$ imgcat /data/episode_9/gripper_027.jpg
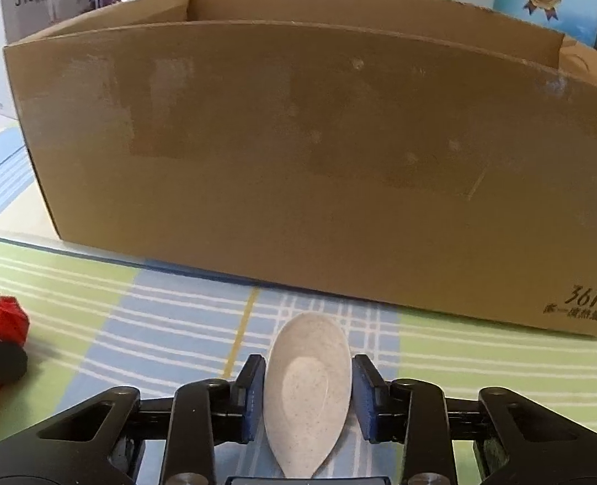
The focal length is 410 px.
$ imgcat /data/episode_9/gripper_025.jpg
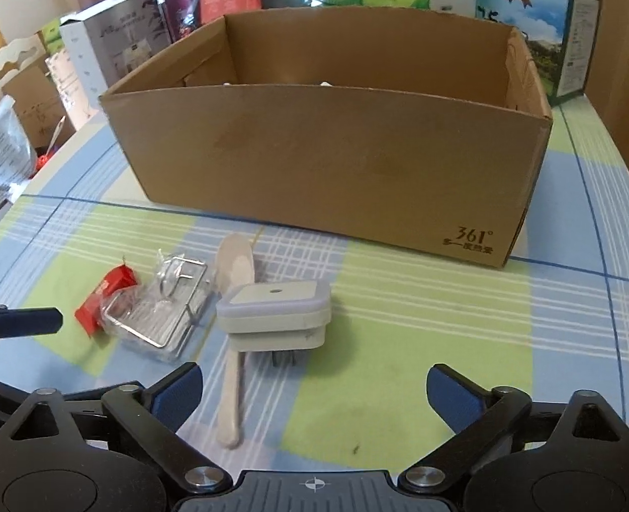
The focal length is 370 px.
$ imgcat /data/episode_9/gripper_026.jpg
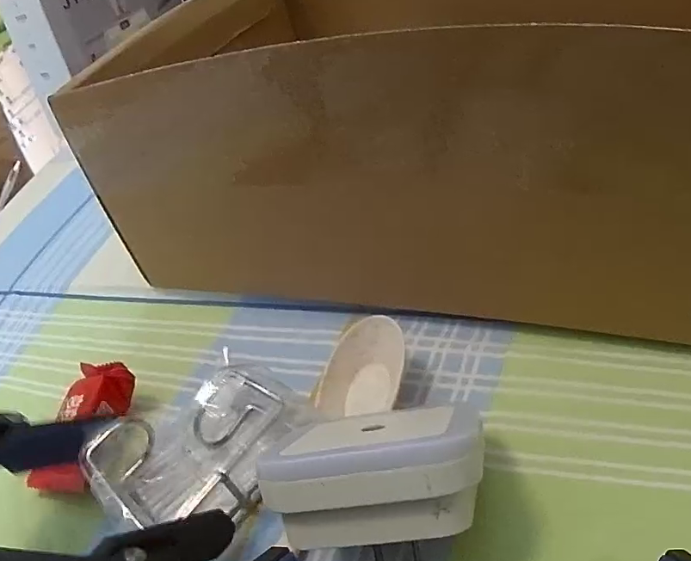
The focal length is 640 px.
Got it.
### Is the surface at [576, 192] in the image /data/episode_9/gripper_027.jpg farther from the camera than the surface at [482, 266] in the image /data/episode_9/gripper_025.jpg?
no

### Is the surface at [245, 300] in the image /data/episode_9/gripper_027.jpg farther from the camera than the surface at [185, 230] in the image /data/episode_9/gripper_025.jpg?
no

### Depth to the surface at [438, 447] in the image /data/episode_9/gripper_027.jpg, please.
approx. 6.5 cm

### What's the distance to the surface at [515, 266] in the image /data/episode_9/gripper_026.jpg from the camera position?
approx. 23.6 cm

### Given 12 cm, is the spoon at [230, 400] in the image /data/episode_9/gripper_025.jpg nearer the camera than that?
no

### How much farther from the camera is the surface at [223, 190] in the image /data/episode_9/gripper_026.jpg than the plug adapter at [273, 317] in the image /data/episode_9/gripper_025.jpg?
7.9 cm

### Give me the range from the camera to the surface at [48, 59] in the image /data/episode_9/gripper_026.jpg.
approx. 53.8 cm

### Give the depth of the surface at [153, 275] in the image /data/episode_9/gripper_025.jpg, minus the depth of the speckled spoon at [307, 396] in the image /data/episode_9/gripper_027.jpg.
16.4 cm

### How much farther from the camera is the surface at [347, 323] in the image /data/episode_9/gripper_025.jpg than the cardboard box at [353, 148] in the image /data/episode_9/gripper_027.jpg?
9.9 cm

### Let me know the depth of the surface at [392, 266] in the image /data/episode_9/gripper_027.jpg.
approx. 18.4 cm

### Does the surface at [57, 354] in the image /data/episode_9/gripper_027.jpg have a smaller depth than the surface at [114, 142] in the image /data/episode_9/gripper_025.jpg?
yes

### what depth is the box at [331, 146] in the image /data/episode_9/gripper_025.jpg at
approx. 23.0 cm

